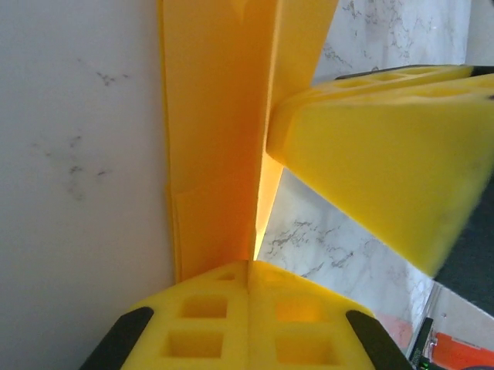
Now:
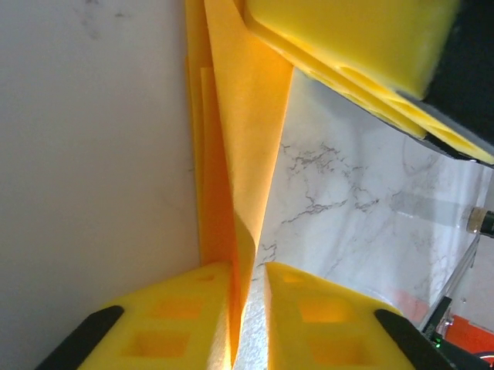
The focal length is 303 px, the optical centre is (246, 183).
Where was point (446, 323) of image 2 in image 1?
[431, 343]
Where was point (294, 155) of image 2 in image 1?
[270, 240]
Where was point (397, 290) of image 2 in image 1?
hidden
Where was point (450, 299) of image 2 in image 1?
[431, 319]
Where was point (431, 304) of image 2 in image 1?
[414, 329]
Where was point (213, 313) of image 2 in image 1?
on the gripper
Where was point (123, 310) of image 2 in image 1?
on the gripper
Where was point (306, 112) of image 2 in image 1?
[277, 199]
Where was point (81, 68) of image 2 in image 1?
[68, 229]
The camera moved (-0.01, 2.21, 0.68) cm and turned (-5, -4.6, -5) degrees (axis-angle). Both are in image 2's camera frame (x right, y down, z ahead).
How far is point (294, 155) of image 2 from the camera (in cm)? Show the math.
In image 1: (270, 240)
Lens distortion: small
Without the rotation = (270, 240) rotated by (5, 4.6, 5) degrees = (290, 216)
Disparity in y = 216 - 155 = 61 px
Pixels from centre = 216 - 183 = 33 px
Depth = (focal length × move down - pixels from centre × move ahead) / disparity = (303 × 2.21 - 33 × 0.68) / 61 = (669.63 - 22.44) / 61 = 647.19 / 61 = 10.6 cm
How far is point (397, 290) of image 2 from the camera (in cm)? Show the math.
In image 1: hidden, so can't triangulate
Depth by eye ≈ 24.3 cm
